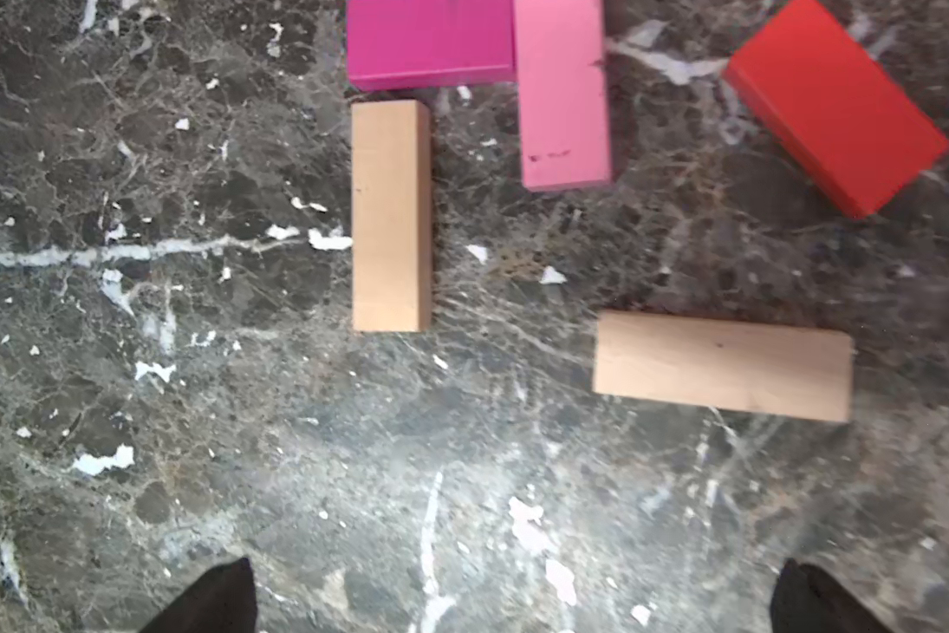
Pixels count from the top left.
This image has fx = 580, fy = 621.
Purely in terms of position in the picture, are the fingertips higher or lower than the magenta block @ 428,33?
lower
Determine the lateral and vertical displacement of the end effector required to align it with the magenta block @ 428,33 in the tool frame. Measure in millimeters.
left by 29 mm; up by 63 mm
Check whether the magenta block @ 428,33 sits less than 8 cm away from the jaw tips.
no
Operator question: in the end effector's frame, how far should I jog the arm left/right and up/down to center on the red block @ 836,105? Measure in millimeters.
right by 97 mm; up by 48 mm
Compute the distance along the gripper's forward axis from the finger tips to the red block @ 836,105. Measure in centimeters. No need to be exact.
11 cm
